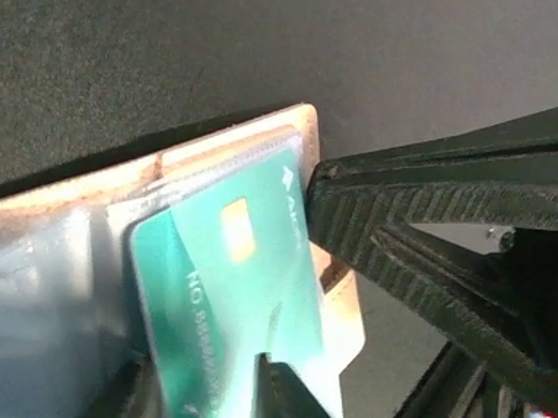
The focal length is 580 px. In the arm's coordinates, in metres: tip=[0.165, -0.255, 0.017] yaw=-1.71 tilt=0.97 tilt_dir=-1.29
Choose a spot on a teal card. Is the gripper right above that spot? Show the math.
Teal card: pixel (222, 260)
Going straight down, the gripper lands at: (192, 386)
Gap right in the image ≈ 0.009 m
Gap up in the image ≈ 0.020 m
Image right, in the arm's axes = (cos(yaw), sin(yaw)) = (cos(-1.71), sin(-1.71)) = (-0.139, -0.990)
Image up, in the arm's axes = (-sin(yaw), cos(yaw)) = (0.990, -0.139)
Move = gap right · image right + gap up · image up = 0.009 · (-0.139, -0.990) + 0.020 · (0.990, -0.139) = (0.019, -0.012) m
New position = tip + move = (0.165, -0.255) + (0.019, -0.012) = (0.184, -0.267) m
Distance to move = √(0.019² + (-0.012)²) = 0.022 m
Lined up (within 0.02 m)? 0.022 ≥ 0.02, so no
